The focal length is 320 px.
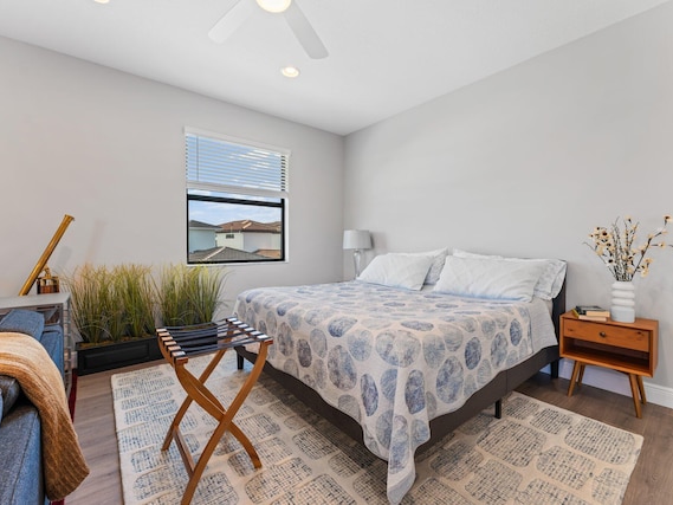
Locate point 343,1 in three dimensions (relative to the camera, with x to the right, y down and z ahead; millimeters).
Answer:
(49, -1677, 2148)

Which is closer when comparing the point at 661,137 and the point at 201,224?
the point at 661,137

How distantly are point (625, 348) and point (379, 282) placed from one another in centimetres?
194

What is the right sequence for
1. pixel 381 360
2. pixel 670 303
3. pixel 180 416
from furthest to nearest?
pixel 670 303, pixel 180 416, pixel 381 360

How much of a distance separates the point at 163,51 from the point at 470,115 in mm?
2859

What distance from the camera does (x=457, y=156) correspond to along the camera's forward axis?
10.9 ft

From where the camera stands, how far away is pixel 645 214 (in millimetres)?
2220

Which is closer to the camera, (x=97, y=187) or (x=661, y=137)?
(x=661, y=137)

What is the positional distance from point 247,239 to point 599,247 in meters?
3.50

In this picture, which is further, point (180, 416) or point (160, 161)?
point (160, 161)

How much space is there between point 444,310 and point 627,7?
2.42 metres

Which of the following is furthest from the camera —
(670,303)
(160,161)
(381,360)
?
(160,161)

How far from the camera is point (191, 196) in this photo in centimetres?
359

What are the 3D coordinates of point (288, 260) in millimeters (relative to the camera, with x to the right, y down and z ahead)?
(-640, 109, 4275)

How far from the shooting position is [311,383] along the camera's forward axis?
5.98 feet

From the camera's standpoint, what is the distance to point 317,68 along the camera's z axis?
9.67 feet

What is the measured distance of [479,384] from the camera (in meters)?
1.72

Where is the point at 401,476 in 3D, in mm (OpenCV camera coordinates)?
(257, 880, 1262)

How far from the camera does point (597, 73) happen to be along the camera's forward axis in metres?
2.41

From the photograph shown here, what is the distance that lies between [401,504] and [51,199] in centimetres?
342

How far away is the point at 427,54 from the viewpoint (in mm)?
2718

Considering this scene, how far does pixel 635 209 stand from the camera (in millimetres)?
2258

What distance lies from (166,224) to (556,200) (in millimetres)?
3655
